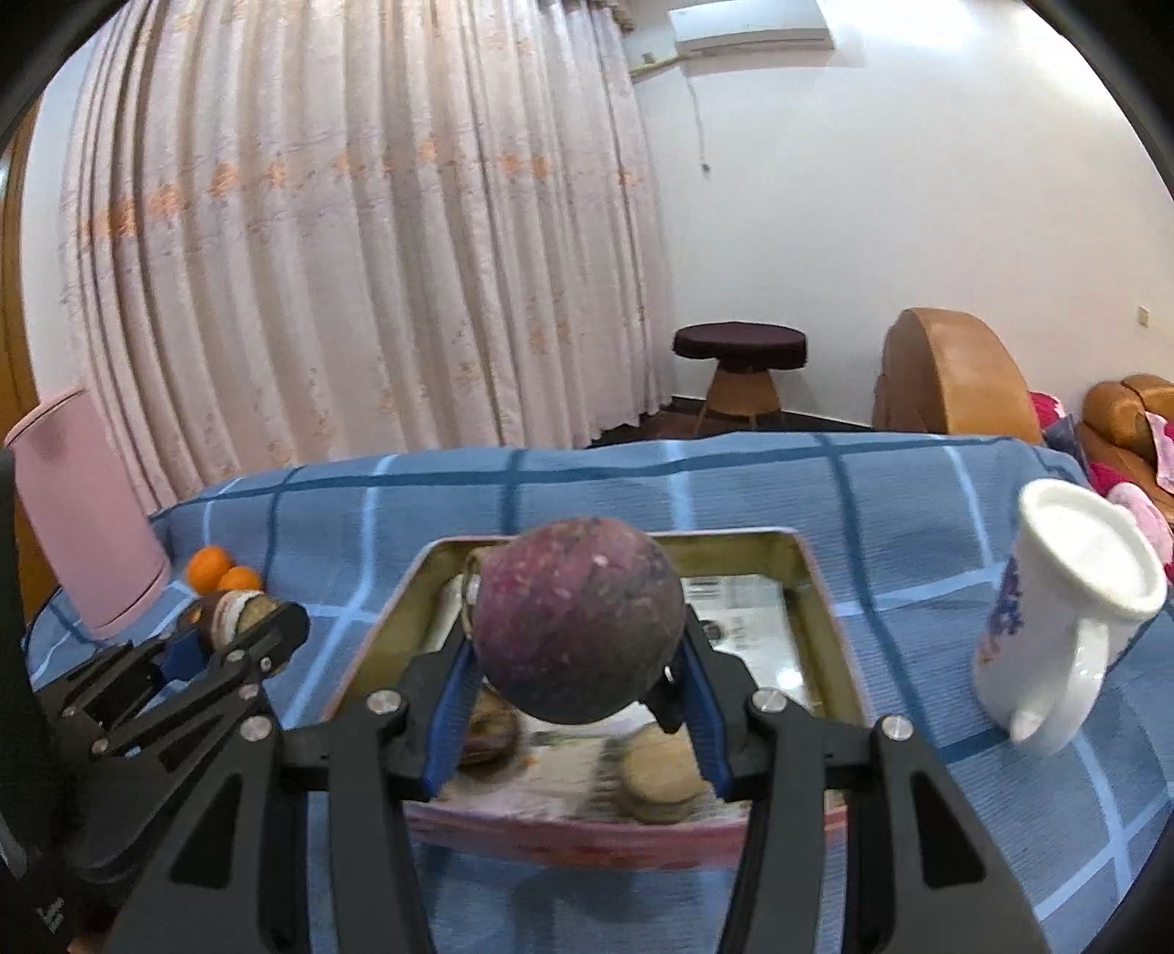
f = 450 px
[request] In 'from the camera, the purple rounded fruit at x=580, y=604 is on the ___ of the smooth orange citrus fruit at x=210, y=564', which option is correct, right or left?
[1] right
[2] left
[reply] [1]
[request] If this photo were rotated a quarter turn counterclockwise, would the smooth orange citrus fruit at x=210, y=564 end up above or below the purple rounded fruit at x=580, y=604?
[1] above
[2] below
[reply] [2]
